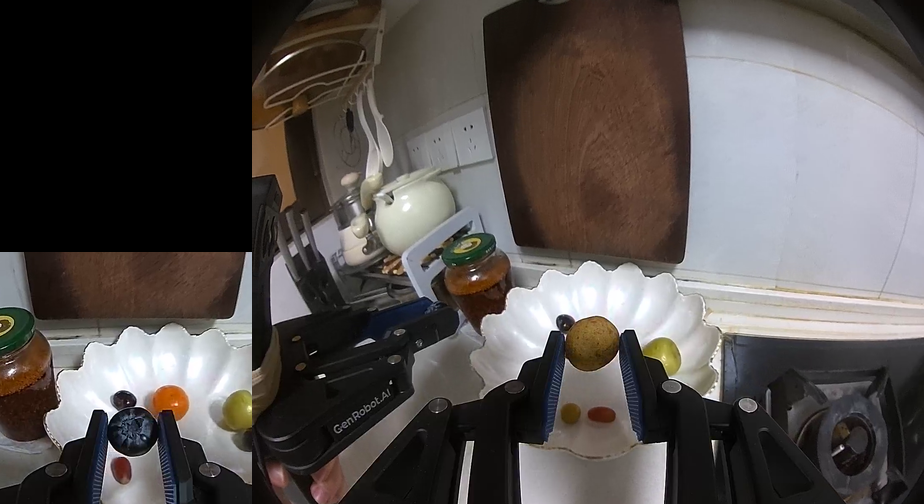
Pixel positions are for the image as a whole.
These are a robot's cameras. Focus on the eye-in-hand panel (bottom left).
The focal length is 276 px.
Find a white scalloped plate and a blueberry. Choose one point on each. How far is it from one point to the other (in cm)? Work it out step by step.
White scalloped plate: at (180, 348), depth ≈ 38.8 cm
Blueberry: at (133, 431), depth ≈ 11.1 cm
Offset in the image plane ≈ 7.7 cm
Depth offset = 38.8 − 11.1 = 27.7 cm
Distance = √(offset in the image plane² + depth offset²) = √(7.7² + 27.7²) = 28.8 cm
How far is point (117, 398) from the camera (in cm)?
33.3
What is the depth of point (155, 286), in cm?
32.8
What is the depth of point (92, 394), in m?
0.333
